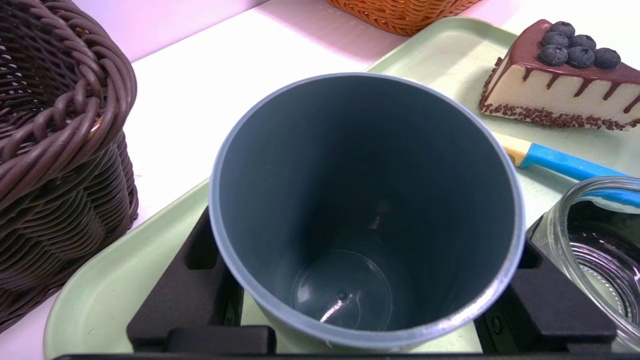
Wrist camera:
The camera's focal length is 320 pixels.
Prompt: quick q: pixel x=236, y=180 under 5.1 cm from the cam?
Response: no

